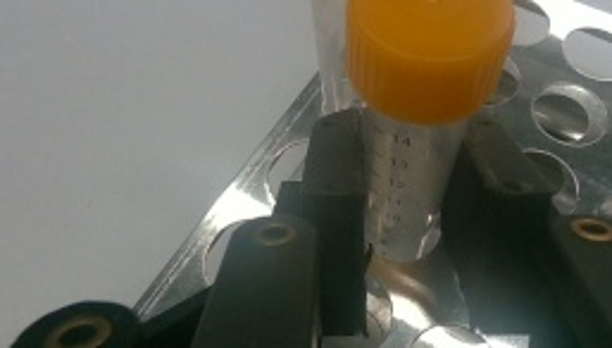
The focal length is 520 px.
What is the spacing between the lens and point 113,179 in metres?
0.21

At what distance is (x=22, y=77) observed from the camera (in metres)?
0.24

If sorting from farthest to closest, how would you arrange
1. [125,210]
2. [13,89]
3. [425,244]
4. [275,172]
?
[13,89], [125,210], [275,172], [425,244]

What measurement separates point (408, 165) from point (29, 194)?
0.18 m

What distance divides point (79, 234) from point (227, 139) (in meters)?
0.06

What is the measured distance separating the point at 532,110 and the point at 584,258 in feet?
0.23

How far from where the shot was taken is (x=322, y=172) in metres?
0.08

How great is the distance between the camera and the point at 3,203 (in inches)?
8.22

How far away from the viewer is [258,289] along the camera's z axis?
63mm

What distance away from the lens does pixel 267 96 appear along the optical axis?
0.728ft

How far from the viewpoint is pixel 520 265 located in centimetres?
7.5

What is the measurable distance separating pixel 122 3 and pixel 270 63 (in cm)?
8.2

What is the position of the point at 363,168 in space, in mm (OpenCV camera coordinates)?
(9, -1, 82)

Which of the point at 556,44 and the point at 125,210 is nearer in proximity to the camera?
the point at 556,44

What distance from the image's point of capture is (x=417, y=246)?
96 mm

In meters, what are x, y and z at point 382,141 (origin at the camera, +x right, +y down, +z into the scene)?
(0.011, -0.005, 0.076)

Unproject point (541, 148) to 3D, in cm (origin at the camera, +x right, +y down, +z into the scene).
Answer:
(5.6, -0.6, 11.8)

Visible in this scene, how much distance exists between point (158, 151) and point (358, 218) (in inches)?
6.03

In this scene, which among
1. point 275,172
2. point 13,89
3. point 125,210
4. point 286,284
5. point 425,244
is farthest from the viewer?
point 13,89

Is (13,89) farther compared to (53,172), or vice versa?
(13,89)

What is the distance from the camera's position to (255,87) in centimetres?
22.5

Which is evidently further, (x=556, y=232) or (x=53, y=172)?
(x=53, y=172)
